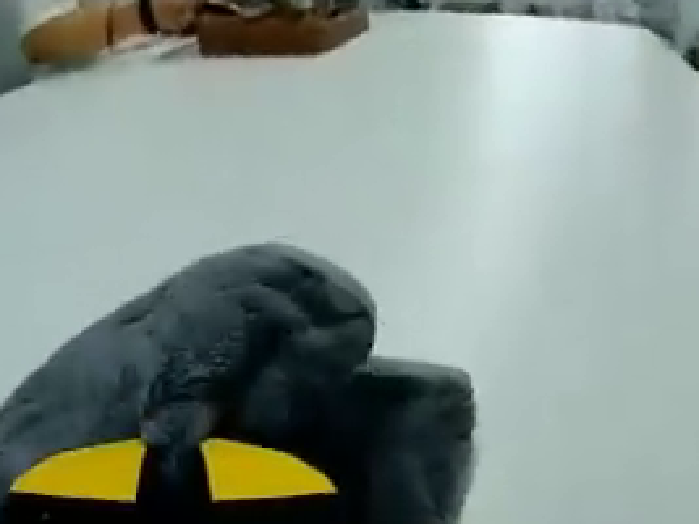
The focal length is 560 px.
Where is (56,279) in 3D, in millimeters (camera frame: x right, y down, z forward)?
(-173, 13, 299)

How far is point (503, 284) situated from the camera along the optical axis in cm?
29.7

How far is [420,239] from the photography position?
34.1cm

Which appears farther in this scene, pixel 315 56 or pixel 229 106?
pixel 315 56

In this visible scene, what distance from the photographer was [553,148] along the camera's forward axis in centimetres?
47.7

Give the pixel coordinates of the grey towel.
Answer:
(213, 355)

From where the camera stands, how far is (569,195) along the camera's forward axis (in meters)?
0.392

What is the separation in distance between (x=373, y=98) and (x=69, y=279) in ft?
1.443

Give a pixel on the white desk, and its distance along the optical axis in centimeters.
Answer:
(579, 226), 34.9 centimeters

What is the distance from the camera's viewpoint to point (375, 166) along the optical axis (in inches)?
17.56

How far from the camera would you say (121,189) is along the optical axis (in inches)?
16.56

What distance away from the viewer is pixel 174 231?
1.163ft

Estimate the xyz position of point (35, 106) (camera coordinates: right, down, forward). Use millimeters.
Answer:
(-472, -238, 725)

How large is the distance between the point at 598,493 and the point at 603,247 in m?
0.184

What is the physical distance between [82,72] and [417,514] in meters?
1.093

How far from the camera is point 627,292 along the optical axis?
284 mm

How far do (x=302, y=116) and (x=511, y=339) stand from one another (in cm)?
40.0

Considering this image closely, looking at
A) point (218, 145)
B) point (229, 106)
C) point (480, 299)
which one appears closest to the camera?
point (480, 299)

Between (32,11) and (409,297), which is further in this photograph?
(32,11)
